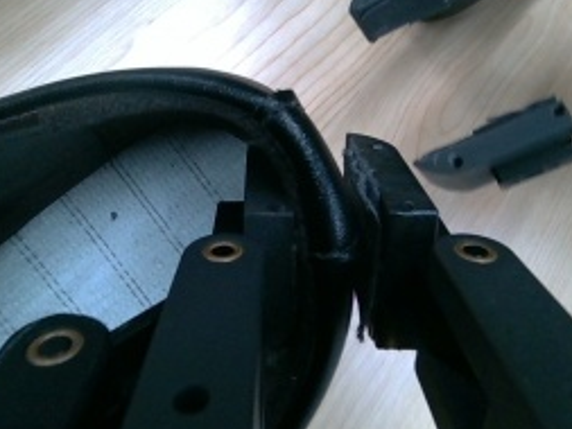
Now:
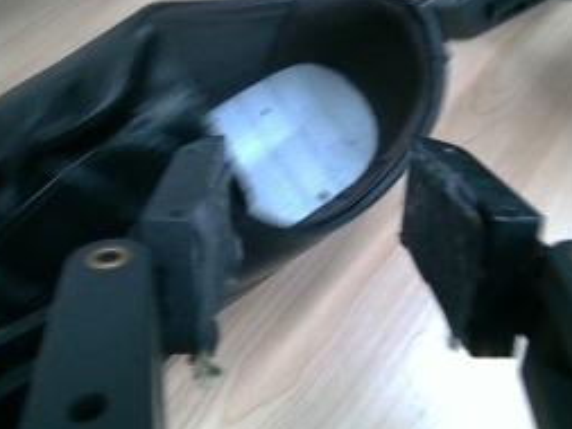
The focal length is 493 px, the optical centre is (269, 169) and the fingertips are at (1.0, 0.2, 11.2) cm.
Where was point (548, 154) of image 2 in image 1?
[500, 206]
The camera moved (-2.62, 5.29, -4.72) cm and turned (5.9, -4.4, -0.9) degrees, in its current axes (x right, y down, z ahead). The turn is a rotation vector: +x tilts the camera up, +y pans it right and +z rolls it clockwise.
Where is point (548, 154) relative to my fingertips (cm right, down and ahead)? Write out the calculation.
In image 1: (500, 206)
Lens distortion: small
With the camera's turn undone = (500, 206) rotated by (-5.9, 4.4, 0.9) degrees = (551, 264)
Disparity in y = 264 − 154 = 110 px
Pixels from centre = 264 − 169 = 95 px
Depth = (focal length × move down − pixels from centre × move ahead) / disparity = (493 × 5.29 − 95 × (-4.72)) / 110 = (2607.97 − (-448.4)) / 110 = 3056.37 / 110 = 27.8 cm
Right of the camera ≈ 15.9 cm
Down from the camera ≈ -0.9 cm
From the fingertips = (right, down, depth) − fingertips = (15.9, -0.9, 27.8) − (1.0, 0.2, 11.2) = (14.9, -1.1, 16.6) cm
Between the fingers? no
